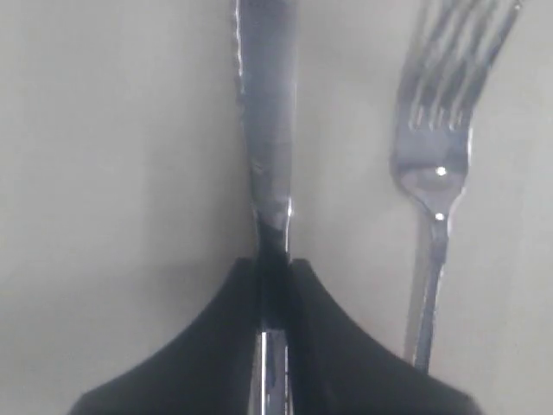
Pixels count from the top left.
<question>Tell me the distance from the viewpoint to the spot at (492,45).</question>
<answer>11.8cm</answer>
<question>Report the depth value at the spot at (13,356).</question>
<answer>11.2cm</answer>
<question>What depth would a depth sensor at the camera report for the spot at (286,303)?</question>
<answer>11.7cm</answer>
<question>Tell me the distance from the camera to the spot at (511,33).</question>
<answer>11.8cm</answer>
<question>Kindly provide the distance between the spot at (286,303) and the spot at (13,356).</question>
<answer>7.3cm</answer>
